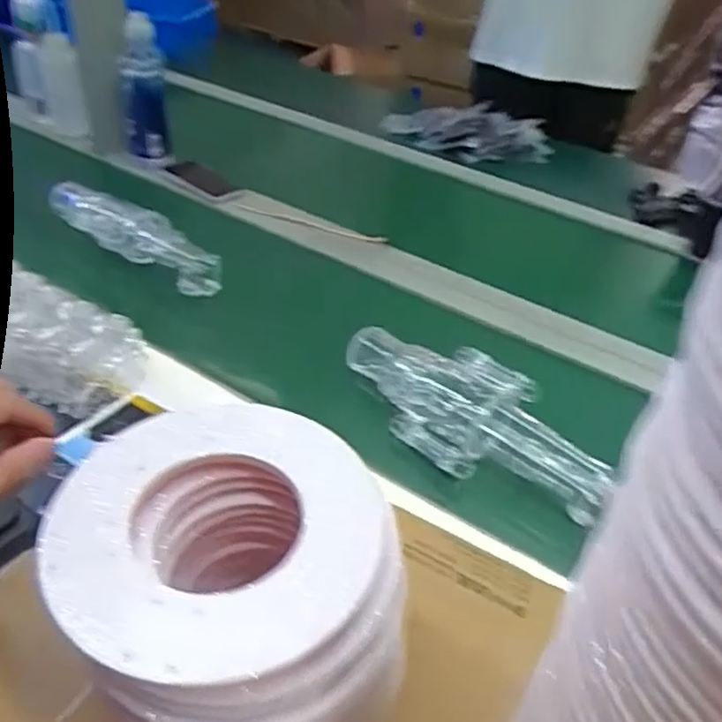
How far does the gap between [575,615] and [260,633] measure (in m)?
0.18

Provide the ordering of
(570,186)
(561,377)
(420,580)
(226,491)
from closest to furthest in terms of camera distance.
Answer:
(226,491)
(420,580)
(561,377)
(570,186)

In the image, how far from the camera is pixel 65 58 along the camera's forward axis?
3.732 feet

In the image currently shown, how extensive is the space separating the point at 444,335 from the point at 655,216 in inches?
20.07

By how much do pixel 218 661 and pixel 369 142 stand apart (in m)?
1.17

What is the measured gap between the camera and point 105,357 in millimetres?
674

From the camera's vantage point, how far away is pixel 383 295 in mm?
946

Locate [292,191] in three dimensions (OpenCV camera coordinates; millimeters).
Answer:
(-145, -358, 1425)

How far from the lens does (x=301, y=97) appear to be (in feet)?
4.77

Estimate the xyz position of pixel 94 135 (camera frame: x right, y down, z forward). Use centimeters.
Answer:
(-46.2, -39.2, 116.9)

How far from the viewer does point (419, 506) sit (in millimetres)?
620

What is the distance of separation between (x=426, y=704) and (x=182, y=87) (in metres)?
1.33

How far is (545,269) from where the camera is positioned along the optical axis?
1.30 m

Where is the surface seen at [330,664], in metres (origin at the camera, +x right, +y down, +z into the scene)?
(-0.016, 0.160, 0.355)

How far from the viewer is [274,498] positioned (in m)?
0.46

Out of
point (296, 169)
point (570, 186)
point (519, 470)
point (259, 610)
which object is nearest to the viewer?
point (259, 610)

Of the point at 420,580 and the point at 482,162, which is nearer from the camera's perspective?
the point at 420,580

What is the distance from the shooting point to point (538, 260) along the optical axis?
1.29m

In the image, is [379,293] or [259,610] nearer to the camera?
[259,610]

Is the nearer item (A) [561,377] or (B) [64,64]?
(A) [561,377]

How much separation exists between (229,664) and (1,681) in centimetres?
23.3

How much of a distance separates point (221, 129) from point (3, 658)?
3.874ft

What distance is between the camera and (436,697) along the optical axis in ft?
1.59
